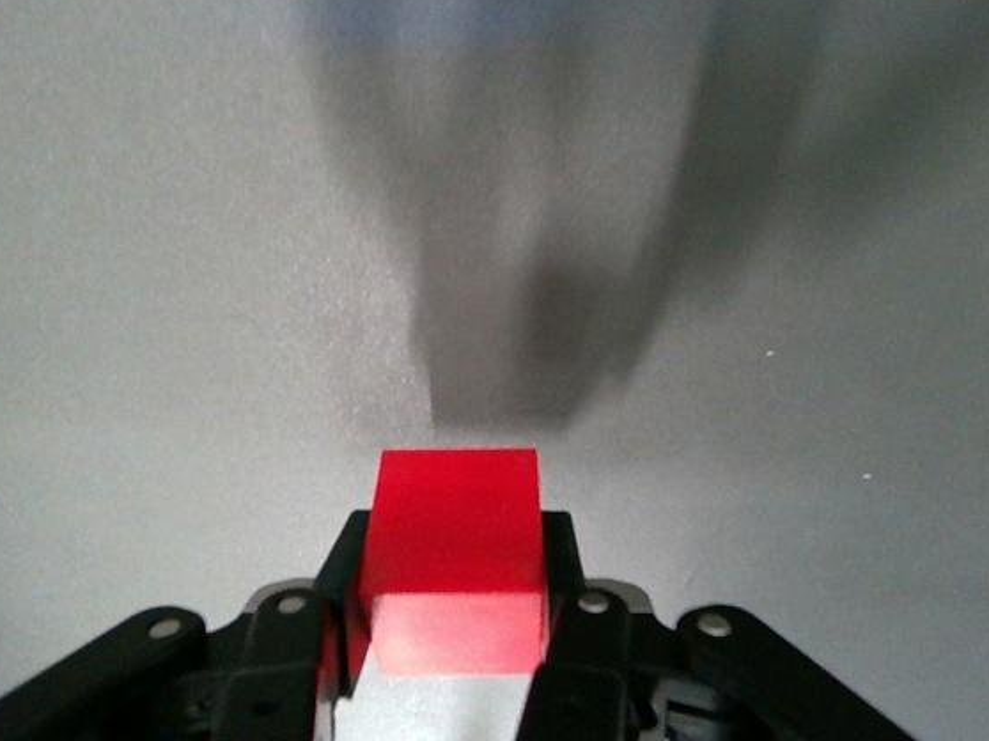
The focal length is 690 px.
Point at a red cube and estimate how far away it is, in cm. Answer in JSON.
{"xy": [452, 577], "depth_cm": 12.4}
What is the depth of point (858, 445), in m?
0.174
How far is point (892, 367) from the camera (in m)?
0.158
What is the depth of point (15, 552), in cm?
23.2
